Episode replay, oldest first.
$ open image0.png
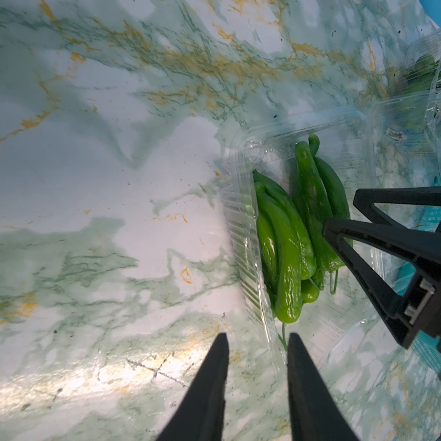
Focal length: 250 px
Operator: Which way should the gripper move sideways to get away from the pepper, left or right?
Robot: left
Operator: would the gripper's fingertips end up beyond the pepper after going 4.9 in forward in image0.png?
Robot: yes
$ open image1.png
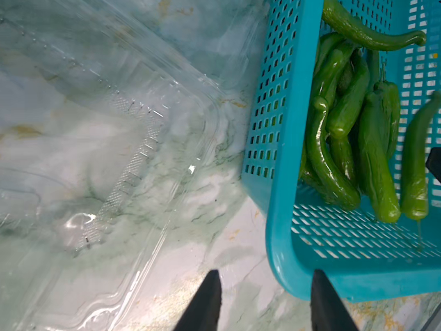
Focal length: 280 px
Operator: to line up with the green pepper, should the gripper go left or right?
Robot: right
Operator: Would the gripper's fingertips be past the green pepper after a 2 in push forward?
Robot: no
